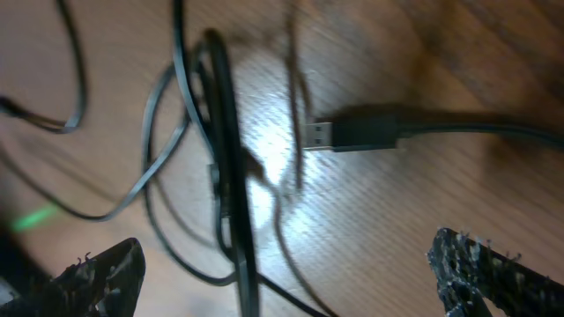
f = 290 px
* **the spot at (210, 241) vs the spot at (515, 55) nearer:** The spot at (515, 55)
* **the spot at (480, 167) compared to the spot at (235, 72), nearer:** The spot at (480, 167)
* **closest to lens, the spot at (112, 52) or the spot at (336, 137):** The spot at (336, 137)
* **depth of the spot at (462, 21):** 102 millimetres
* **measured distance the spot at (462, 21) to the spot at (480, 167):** 57 millimetres
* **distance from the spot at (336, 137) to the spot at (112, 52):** 146 millimetres
